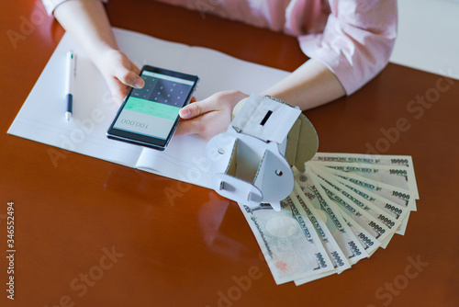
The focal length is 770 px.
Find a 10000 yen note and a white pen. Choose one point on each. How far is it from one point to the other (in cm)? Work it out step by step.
10000 yen note: pixel (377, 174), depth: about 104.1 cm
White pen: pixel (70, 83), depth: about 108.5 cm
Gap across the image: about 44.1 cm
Depth gap = 108.5 - 104.1 = 4.4 cm
Straight-line distance = sqrt(gap across the image^2 + depth gap^2) = sqrt(44.1^2 + 4.4^2) = 44.3 cm
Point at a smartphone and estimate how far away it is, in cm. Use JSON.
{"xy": [153, 108], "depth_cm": 103.7}
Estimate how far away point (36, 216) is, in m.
0.959
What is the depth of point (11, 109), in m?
1.052
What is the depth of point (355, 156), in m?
1.050
